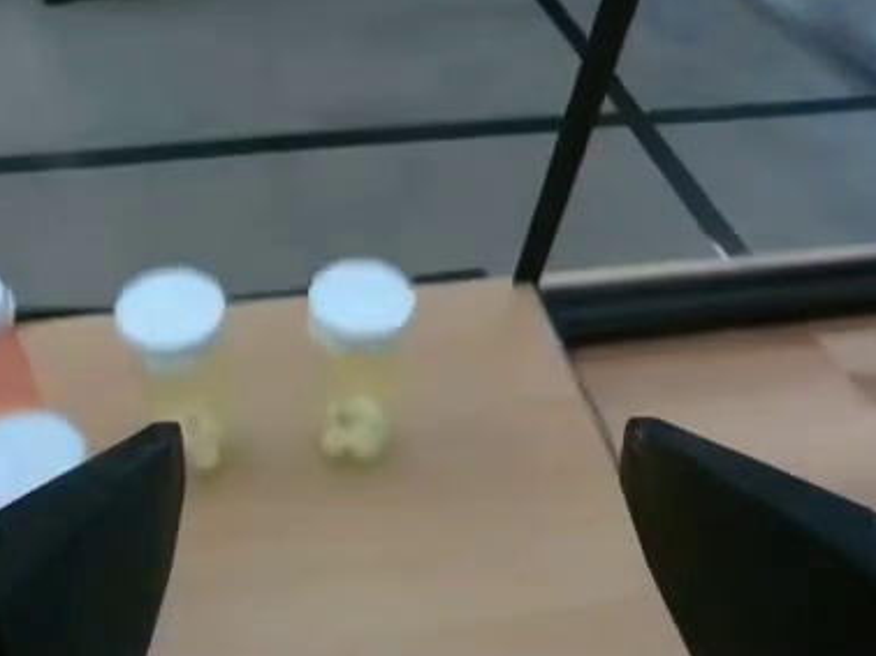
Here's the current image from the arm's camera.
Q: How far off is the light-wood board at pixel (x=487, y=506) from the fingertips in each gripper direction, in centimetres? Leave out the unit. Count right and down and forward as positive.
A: (+3.4, +6.8, +9.0)
